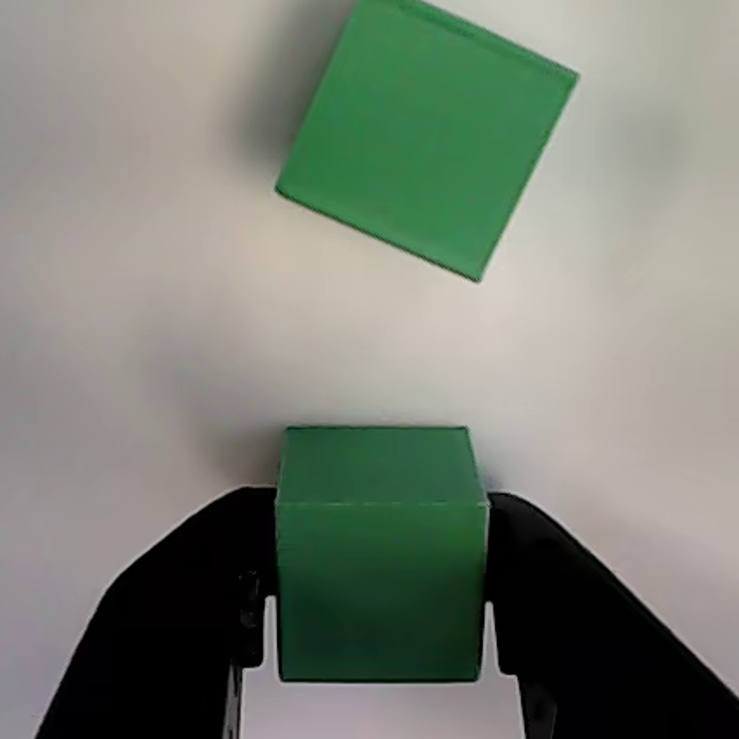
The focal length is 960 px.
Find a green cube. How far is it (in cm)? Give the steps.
Position in the image: (381, 506)
Endpoints: (277, 555), (483, 555)
Size in pixels = 483 - 277 = 206 px
Actual size ≈ 2.2 cm
Distance from the camera = focal length · actual size / size in pixels = 960 · 2.2 / 206 = 10.3 cm
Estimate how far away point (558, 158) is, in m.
0.107
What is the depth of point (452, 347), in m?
0.111
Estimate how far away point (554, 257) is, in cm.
10.9
